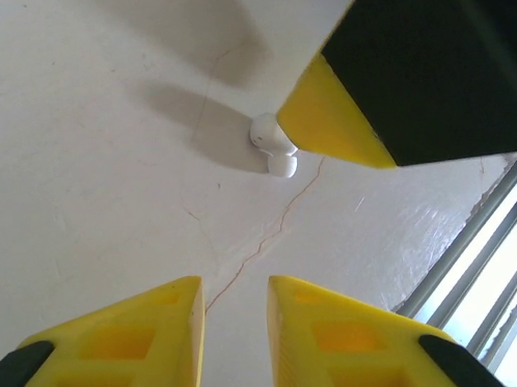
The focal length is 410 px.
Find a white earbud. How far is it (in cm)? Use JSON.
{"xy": [268, 137], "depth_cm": 16.7}
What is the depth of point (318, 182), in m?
0.18
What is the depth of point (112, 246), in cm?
13.7
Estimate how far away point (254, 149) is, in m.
0.17
